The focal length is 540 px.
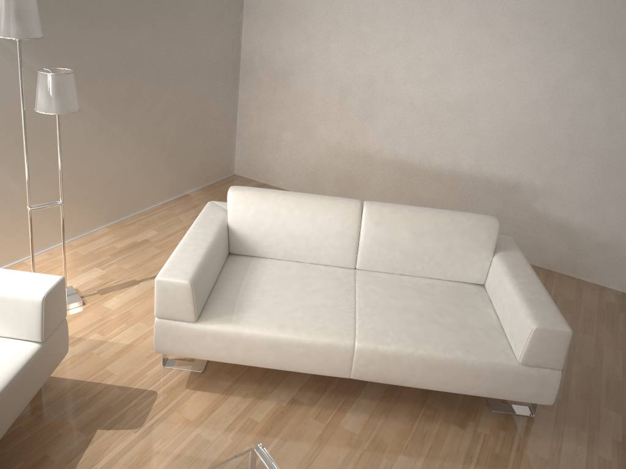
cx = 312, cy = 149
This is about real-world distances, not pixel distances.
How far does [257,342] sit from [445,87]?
2477 millimetres

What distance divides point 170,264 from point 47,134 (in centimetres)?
151

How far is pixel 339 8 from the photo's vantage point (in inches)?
170

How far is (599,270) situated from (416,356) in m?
2.16

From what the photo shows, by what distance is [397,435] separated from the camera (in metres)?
2.32

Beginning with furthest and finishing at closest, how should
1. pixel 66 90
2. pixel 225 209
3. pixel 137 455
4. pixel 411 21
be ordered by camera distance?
1. pixel 411 21
2. pixel 225 209
3. pixel 66 90
4. pixel 137 455

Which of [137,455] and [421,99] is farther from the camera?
[421,99]

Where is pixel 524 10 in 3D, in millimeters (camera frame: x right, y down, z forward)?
(1440, -947, 3648)

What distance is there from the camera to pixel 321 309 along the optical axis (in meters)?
2.47

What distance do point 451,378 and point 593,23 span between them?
2470mm

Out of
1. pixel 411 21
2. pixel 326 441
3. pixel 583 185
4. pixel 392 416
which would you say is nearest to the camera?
pixel 326 441

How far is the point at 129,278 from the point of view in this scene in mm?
3291

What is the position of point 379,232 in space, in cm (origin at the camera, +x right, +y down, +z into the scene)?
(35, 44, 283)

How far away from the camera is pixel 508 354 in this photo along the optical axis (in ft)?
7.60

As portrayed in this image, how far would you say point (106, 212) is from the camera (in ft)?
12.8

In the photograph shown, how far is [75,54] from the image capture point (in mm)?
3365

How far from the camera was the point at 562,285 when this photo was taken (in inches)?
147

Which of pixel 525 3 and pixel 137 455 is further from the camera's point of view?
pixel 525 3

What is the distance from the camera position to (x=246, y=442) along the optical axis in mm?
2209

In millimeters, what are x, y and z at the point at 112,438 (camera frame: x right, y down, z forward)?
(-809, 1172, 2163)

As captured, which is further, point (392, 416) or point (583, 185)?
point (583, 185)

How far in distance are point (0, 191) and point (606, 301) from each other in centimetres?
389

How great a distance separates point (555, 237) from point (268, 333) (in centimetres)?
249
